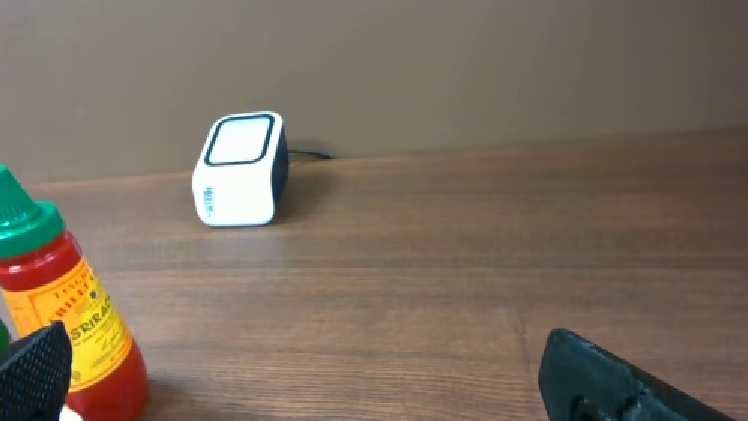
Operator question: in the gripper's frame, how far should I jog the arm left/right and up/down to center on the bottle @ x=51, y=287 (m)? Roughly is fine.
Left by 0.14 m; down by 0.10 m.
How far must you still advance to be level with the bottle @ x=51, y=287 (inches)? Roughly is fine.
Approximately 6 in.
